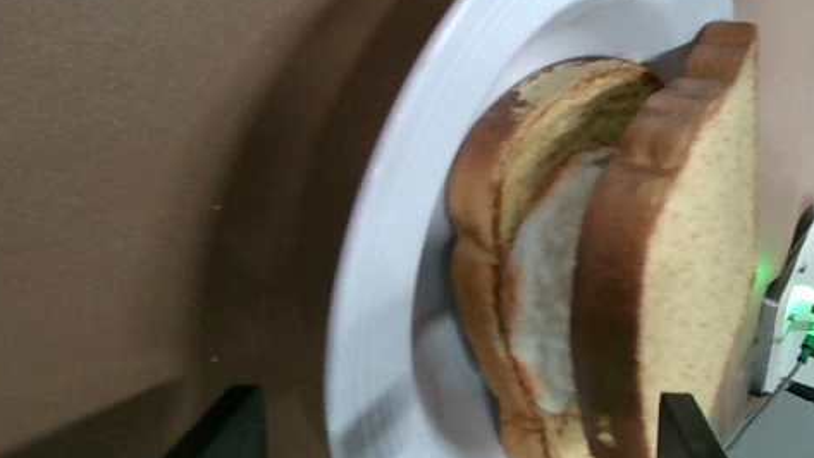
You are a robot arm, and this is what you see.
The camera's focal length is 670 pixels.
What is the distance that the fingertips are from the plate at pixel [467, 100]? 3.2 inches
